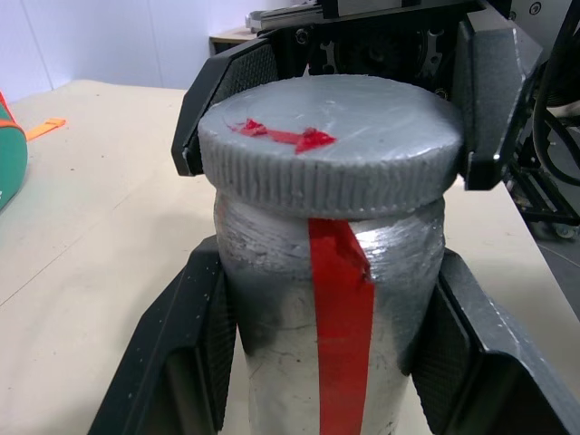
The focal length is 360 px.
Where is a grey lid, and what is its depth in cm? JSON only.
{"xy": [390, 163], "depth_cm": 5.3}
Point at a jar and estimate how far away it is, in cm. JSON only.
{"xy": [395, 129], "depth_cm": 6.0}
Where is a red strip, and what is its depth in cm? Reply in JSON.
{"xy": [343, 285], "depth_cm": 5.9}
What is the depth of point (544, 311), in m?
0.249
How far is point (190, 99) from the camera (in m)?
0.077
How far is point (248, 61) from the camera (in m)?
0.100
